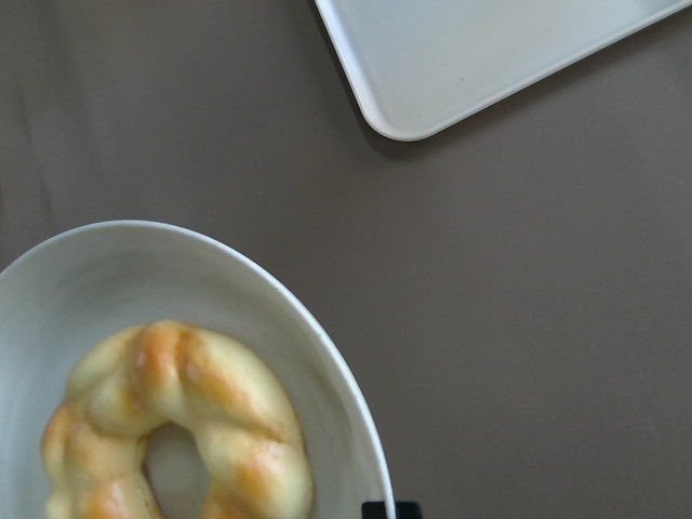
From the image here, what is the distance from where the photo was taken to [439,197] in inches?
12.55

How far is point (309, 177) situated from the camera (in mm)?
349

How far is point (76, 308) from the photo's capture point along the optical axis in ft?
0.629

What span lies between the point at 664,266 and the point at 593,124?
91mm

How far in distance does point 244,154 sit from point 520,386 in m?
0.244

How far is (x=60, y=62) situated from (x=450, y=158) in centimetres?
35.3

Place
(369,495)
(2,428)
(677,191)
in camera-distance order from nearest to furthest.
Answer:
(369,495)
(2,428)
(677,191)

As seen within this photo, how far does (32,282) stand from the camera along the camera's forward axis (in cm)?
18.7

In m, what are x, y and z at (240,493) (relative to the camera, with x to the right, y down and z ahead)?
(-0.034, 0.076, 0.160)

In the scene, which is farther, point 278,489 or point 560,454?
point 560,454

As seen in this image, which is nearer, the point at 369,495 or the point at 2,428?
the point at 369,495

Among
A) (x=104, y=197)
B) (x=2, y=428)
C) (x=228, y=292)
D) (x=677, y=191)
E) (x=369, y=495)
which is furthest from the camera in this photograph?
(x=104, y=197)

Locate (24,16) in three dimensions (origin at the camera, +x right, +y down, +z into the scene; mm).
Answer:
(-295, -220, 453)

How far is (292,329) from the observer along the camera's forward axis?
168 millimetres

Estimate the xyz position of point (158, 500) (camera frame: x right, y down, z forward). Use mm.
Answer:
(-69, 88, 181)

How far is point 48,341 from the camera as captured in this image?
0.197 m

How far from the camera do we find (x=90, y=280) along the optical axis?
18.5 cm

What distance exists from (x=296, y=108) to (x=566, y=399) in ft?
0.844

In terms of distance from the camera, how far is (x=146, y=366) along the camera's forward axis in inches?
6.62

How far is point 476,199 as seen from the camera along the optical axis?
1.023 feet

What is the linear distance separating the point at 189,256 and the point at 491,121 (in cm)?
21.8

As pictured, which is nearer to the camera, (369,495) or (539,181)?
(369,495)

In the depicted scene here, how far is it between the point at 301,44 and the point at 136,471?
11.61 inches
